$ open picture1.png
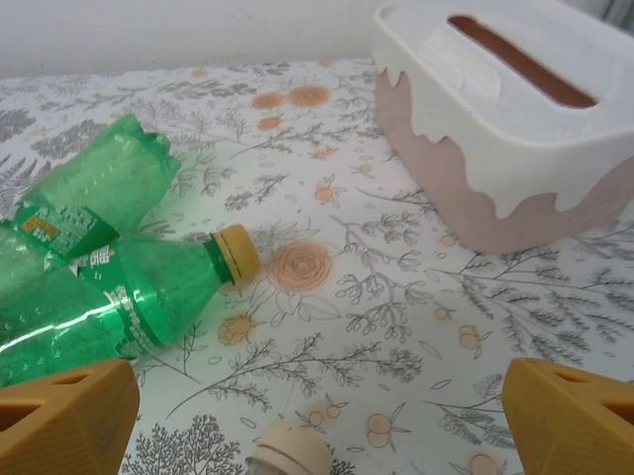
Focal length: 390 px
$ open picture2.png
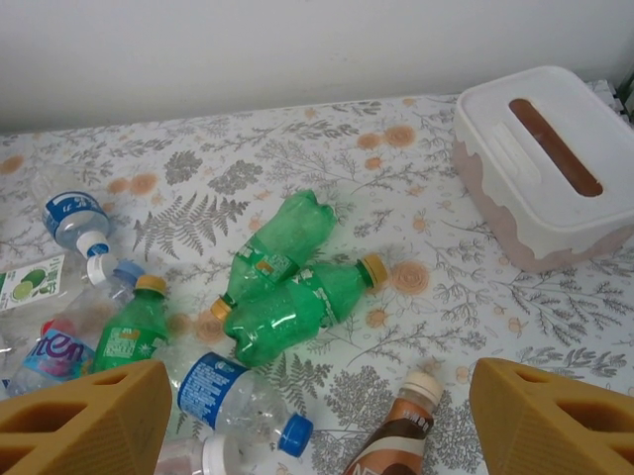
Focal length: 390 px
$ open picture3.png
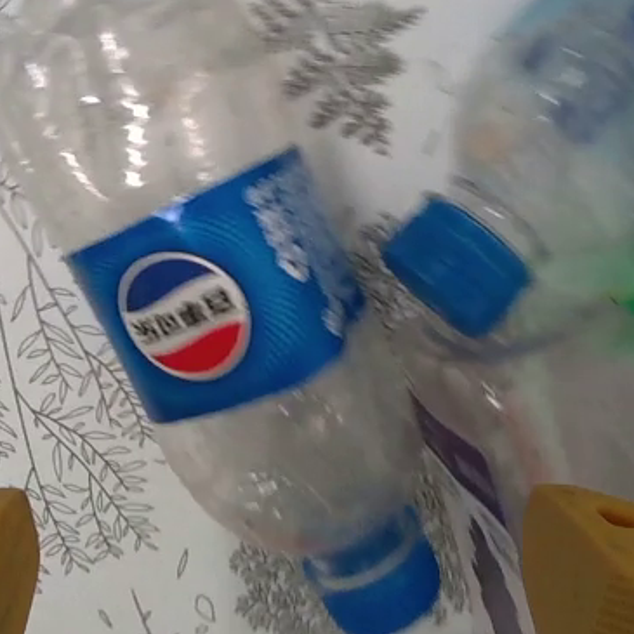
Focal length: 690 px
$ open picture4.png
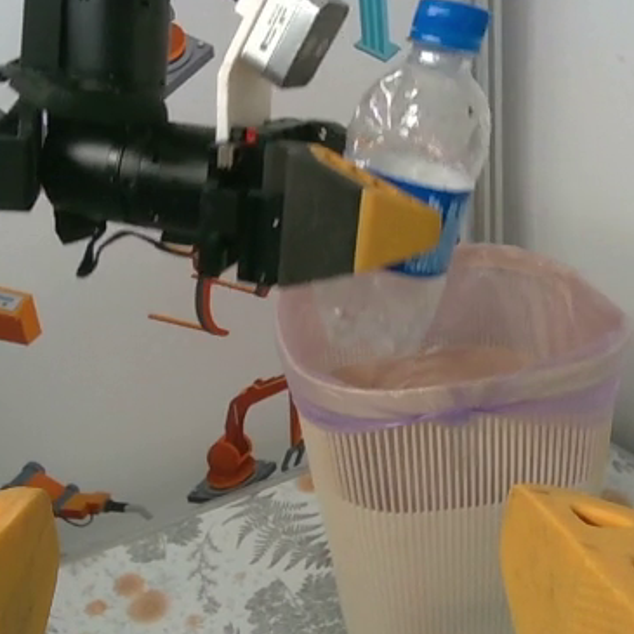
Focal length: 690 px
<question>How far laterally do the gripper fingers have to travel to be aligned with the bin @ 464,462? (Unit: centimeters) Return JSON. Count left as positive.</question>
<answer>{"left_cm": -12.5}</answer>
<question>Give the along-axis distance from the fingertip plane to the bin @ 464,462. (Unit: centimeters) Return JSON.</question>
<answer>{"value_cm": 28.1}</answer>
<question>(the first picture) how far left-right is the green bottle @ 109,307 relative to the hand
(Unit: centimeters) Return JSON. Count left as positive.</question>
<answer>{"left_cm": 9.5}</answer>
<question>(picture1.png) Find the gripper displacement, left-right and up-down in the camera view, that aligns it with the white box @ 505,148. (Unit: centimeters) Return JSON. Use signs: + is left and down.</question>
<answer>{"left_cm": -8.6, "down_cm": -2.9}</answer>
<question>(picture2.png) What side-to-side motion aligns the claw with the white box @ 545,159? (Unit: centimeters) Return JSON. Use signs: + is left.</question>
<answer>{"left_cm": -20.6}</answer>
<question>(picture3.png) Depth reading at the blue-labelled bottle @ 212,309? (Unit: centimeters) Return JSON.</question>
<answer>{"value_cm": 13.0}</answer>
